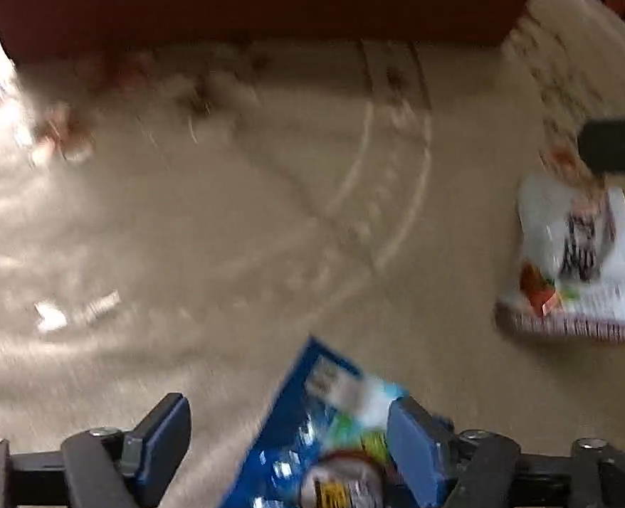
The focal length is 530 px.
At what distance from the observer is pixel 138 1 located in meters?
0.219

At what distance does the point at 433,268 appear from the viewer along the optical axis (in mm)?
212

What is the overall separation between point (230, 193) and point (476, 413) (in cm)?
13.1

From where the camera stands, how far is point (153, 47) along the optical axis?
24.6cm

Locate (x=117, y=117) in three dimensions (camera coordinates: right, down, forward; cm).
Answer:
(-8.8, -6.3, 22.4)

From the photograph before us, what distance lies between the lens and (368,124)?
24.1 centimetres

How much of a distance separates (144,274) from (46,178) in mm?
66

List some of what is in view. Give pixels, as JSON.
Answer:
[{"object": "blue snack packet", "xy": [320, 473]}]

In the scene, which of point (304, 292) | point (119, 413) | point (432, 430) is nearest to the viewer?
point (432, 430)

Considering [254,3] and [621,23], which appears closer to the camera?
[254,3]

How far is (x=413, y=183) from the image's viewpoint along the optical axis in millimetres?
230

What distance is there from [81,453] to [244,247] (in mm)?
124

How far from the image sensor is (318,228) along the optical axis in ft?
0.697

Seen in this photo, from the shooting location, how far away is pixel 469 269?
21.5 cm

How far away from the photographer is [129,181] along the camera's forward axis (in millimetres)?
210

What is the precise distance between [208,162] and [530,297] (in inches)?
5.77

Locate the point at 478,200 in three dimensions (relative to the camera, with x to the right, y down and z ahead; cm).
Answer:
(7.5, -2.5, 23.2)
